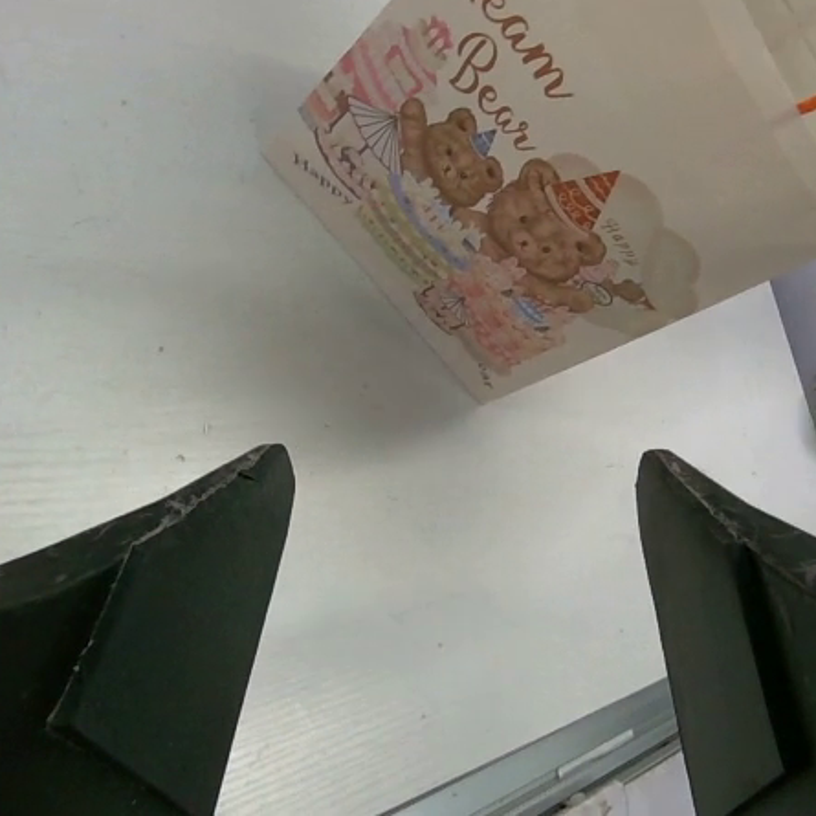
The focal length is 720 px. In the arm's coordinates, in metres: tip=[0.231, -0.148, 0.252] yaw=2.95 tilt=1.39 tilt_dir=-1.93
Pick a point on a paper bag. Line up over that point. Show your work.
Paper bag: at (563, 154)
Spot straight below the gripper: (126, 595)
Error right in the picture ≈ 0.096 m
Error up in the picture ≈ 0.178 m
Picture right, in the arm's axes = (cos(yaw), sin(yaw)) = (cos(2.95), sin(2.95)) = (-0.982, 0.190)
Picture up, in the arm's axes = (-sin(yaw), cos(yaw)) = (-0.190, -0.982)
Move = error right * picture right + error up * picture up = 0.096 * (-0.982, 0.190) + 0.178 * (-0.190, -0.982) = (-0.128, -0.157) m
New position = tip + move = (0.231, -0.148) + (-0.128, -0.157) = (0.103, -0.305) m
Distance to move = sqrt((-0.128)^2 + (-0.157)^2) = 0.203 m
Lined up before moving (within 0.02 m)? 0.203 >= 0.02, so no
